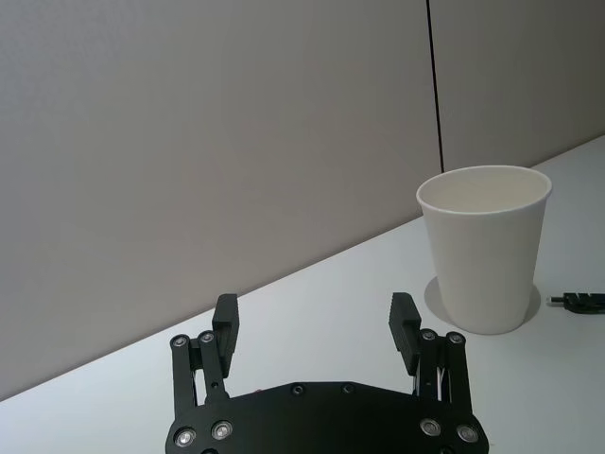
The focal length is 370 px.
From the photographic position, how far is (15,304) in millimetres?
333

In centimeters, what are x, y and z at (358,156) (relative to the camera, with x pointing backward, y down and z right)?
(-43.3, -8.4, 6.7)

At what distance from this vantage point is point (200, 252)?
392 mm

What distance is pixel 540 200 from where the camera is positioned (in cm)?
22.9

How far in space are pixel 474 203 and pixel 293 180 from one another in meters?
0.186

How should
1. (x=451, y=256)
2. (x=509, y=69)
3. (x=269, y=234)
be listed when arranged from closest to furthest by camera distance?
1. (x=451, y=256)
2. (x=269, y=234)
3. (x=509, y=69)

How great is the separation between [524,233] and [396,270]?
17.0 centimetres

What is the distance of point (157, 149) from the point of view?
342mm

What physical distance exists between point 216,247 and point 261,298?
0.246ft

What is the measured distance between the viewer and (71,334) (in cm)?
36.2

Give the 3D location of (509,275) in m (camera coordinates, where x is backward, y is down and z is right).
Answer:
(-0.256, 0.033, 0.144)

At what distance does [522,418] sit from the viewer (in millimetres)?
224

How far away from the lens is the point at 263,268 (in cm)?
42.9

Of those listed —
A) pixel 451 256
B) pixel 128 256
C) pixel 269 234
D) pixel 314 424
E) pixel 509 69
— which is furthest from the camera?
pixel 509 69

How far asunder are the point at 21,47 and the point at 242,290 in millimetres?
294

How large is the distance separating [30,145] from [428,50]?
412mm

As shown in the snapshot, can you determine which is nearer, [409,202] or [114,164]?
[114,164]

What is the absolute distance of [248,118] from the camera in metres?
0.367

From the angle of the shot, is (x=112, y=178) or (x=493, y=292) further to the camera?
(x=112, y=178)

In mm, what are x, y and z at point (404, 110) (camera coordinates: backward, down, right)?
(-438, -140, 121)

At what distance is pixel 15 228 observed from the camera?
31.5 centimetres

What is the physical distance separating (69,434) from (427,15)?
536mm

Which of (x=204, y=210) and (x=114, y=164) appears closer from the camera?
(x=114, y=164)
